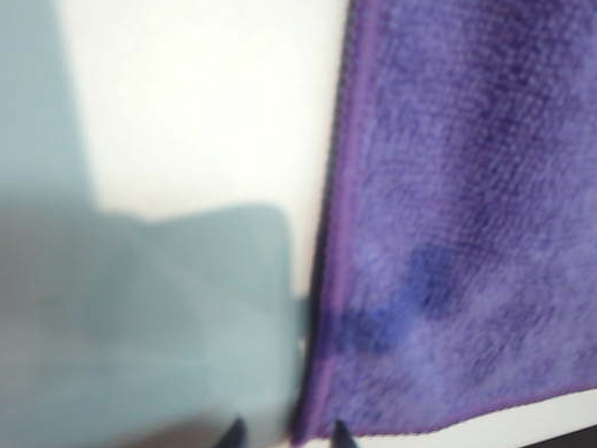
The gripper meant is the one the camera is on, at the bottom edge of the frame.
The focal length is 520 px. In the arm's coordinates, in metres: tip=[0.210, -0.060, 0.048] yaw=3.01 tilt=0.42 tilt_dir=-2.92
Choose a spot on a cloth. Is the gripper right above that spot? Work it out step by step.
Cloth: at (511, 250)
Where the gripper would land: (261, 375)
Error right in the picture ~ 0.059 m
Error up in the picture ~ 0.023 m
Picture right, in the arm's axes = (cos(yaw), sin(yaw)) = (cos(3.01), sin(3.01)) = (-0.991, 0.131)
Picture up, in the arm's axes = (-sin(yaw), cos(yaw)) = (-0.131, -0.991)
Move = error right * picture right + error up * picture up = 0.059 * (-0.991, 0.131) + 0.023 * (-0.131, -0.991) = (-0.061, -0.015) m
Target = tip + move = (0.210, -0.060) + (-0.061, -0.015) = (0.149, -0.075) m
Distance to move = sqrt((-0.061)**2 + (-0.015)**2) = 0.063 m
Lined up (within 0.02 m)? 0.063 >= 0.02, so no
